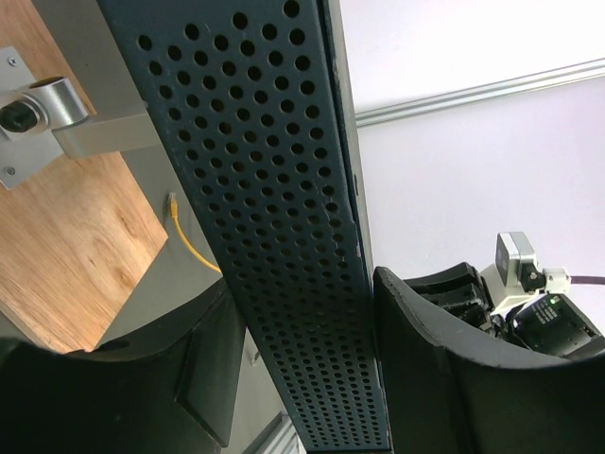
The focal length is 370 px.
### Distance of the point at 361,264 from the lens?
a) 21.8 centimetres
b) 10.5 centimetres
b)

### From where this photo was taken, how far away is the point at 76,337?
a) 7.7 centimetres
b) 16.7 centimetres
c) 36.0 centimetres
c)

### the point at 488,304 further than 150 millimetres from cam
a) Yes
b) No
a)

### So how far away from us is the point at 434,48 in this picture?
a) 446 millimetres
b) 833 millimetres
b)

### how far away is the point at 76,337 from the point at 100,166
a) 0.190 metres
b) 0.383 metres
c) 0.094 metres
a)

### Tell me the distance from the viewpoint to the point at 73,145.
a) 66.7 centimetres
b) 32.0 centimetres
b)

